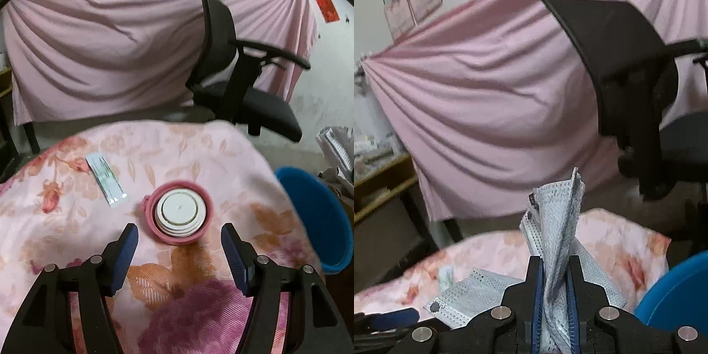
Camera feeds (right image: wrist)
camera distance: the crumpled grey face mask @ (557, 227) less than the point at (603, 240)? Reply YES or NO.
YES
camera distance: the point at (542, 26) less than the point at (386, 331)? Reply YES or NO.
NO
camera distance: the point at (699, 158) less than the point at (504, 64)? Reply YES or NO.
YES
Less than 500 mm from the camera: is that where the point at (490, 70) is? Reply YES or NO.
NO
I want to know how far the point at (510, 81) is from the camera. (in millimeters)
1000 mm
